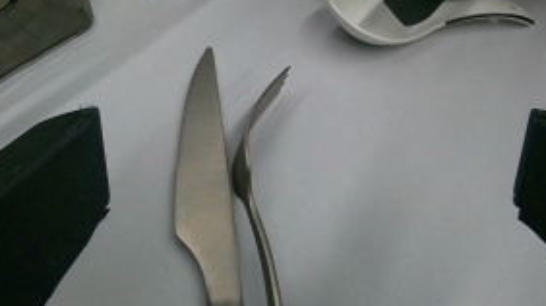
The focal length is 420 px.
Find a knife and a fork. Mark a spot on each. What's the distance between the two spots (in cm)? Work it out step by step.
Knife: pixel (206, 231), depth: about 14.9 cm
Fork: pixel (242, 188), depth: about 15.9 cm
Offset across the image: about 1.8 cm
Depth offset = 15.9 - 14.9 = 1.0 cm
Total distance = sqrt(offset across the image^2 + depth offset^2) = sqrt(1.8^2 + 1.0^2) = 2.1 cm
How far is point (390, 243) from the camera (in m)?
0.155
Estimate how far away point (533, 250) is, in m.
0.158
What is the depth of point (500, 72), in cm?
22.3
